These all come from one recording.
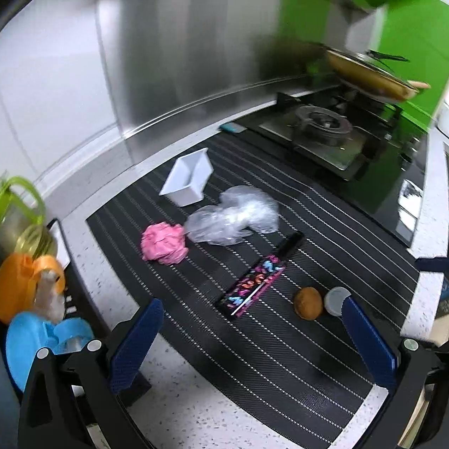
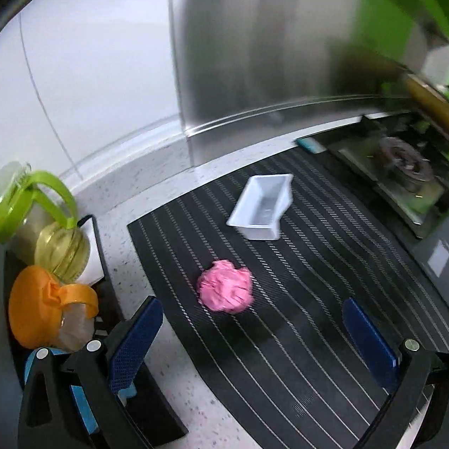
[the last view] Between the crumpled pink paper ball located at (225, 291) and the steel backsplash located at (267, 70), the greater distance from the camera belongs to the steel backsplash.
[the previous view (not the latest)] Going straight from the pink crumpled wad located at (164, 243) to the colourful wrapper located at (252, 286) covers 4.0 inches.
